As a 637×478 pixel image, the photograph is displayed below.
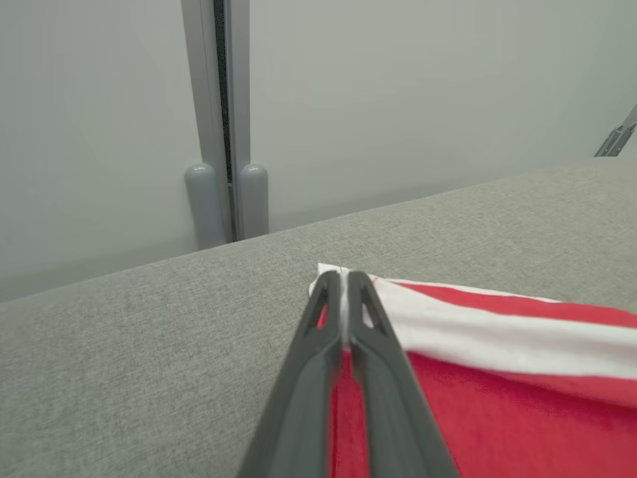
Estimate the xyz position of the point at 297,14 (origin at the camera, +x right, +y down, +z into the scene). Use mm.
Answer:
(-23, -248, 401)

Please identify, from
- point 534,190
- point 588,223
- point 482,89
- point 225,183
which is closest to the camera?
point 588,223

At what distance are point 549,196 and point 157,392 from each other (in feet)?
1.10

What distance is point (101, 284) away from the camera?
0.18 meters

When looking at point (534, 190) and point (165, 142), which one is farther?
point (165, 142)

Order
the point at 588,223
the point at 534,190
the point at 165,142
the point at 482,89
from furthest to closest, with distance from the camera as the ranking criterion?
the point at 482,89 > the point at 165,142 > the point at 534,190 > the point at 588,223

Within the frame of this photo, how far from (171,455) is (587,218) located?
33.8 cm

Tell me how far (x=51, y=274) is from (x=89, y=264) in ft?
0.15

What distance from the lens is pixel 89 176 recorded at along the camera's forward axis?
0.44 meters

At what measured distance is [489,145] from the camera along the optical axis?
723 millimetres

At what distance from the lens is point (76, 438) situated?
124 mm

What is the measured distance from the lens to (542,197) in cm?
30.2

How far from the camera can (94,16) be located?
0.34 meters

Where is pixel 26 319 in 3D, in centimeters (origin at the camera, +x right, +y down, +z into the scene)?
(-13.0, 3.6, 16.3)

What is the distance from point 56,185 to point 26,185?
2.8 centimetres

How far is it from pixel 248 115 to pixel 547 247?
1.220ft

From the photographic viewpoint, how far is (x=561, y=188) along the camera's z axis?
1.053 ft

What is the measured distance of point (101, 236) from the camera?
500 mm

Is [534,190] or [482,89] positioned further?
[482,89]

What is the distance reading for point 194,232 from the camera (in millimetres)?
559

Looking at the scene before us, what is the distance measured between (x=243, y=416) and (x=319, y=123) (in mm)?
444

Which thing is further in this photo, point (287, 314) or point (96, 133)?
point (96, 133)

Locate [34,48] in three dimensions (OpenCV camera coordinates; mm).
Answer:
(-257, -173, 338)
